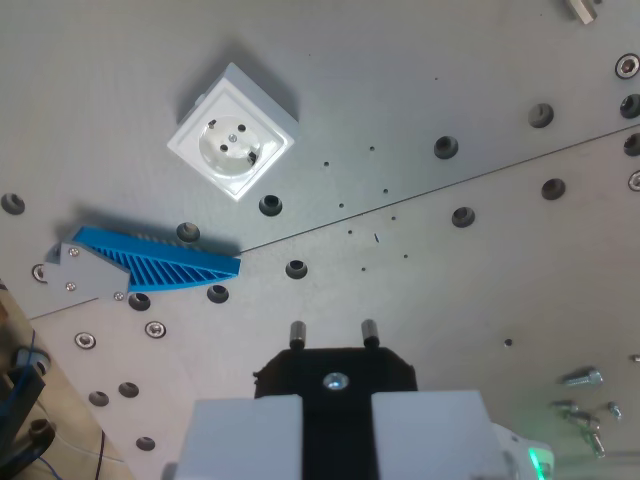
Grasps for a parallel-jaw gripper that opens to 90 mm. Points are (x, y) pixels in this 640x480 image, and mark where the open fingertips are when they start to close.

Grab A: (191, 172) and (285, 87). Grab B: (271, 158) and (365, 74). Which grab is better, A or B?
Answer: A

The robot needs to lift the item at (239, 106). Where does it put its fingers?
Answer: [[185, 87], [279, 169]]

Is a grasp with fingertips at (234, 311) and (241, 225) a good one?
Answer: No

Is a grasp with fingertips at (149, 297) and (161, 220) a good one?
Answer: Yes

